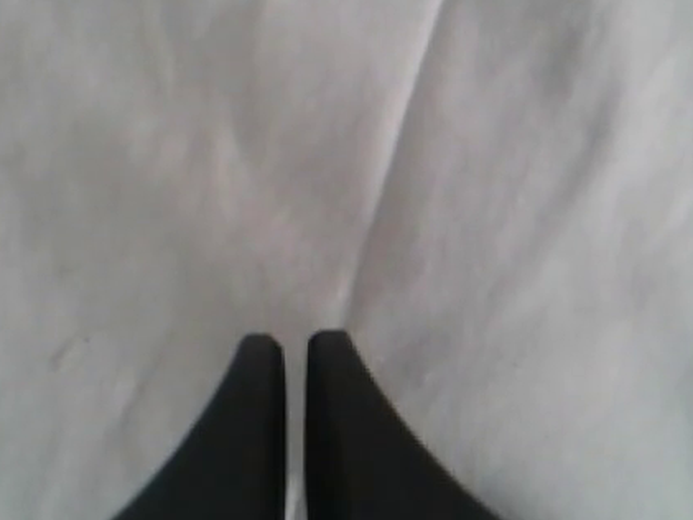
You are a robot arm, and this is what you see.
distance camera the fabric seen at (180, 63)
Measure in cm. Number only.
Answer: 15.7
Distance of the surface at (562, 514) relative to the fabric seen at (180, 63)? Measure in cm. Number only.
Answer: 11.7
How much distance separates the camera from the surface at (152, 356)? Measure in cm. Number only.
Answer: 17.5
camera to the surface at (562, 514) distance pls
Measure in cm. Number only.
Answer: 17.0
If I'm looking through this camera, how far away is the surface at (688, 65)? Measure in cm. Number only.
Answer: 14.4
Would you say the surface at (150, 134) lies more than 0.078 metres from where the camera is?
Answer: Yes
